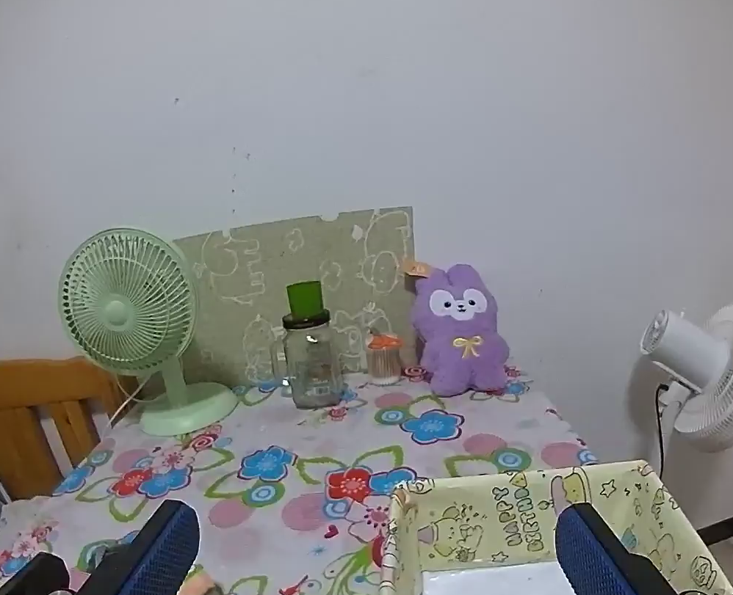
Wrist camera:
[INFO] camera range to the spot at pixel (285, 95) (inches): 28.3
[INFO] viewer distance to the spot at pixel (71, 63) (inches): 26.8
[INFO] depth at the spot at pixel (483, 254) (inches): 30.5
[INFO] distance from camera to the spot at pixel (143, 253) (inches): 21.6
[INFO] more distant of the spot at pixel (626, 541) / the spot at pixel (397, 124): spot at pixel (397, 124)
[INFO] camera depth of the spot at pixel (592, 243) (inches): 30.3
